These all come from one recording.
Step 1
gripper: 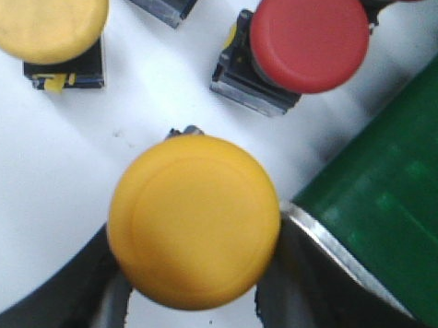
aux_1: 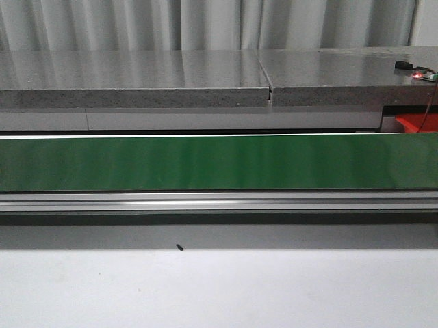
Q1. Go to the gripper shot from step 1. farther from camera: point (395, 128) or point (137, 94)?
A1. point (137, 94)

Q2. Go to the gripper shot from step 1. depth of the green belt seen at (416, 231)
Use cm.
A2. 15.5 cm

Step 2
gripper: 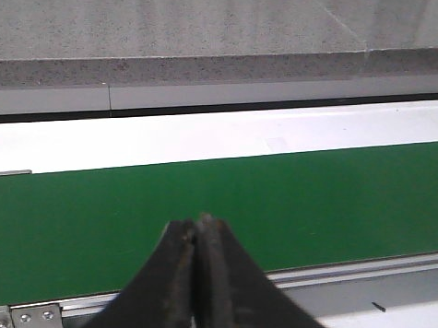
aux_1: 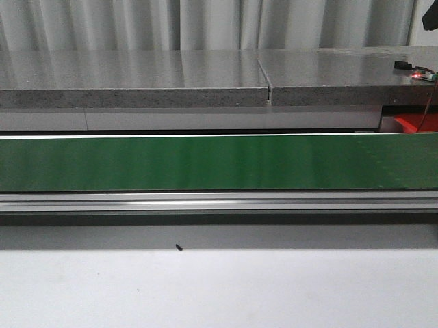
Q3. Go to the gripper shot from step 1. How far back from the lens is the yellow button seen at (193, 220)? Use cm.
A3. 10.1 cm

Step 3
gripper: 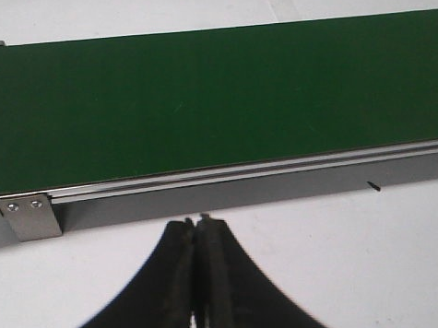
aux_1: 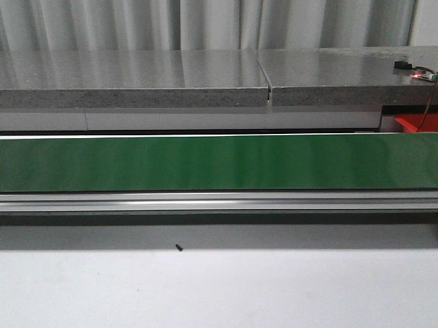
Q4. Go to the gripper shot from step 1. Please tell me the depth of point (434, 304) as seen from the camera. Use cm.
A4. 15.7 cm

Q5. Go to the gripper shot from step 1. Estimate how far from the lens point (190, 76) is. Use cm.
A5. 21.2 cm

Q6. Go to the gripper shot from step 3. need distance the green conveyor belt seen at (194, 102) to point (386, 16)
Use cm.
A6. 22.0 cm

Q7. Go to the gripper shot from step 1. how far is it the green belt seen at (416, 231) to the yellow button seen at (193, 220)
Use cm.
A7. 9.0 cm

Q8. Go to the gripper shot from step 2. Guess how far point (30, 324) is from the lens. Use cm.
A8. 33.4 cm

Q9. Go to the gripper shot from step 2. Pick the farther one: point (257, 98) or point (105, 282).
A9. point (257, 98)

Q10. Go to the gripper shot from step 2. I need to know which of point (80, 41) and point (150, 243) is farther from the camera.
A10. point (80, 41)

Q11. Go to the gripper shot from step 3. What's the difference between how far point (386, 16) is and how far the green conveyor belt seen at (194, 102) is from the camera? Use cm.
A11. 7.9 cm

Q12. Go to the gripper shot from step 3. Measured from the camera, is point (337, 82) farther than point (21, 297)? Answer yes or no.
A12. yes

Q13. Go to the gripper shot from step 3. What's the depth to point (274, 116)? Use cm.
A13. 36.9 cm

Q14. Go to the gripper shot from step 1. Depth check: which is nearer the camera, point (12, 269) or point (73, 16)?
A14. point (73, 16)

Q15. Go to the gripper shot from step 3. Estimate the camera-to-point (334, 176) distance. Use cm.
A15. 42.6 cm

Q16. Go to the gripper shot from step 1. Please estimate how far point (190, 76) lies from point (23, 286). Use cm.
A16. 12.1 cm

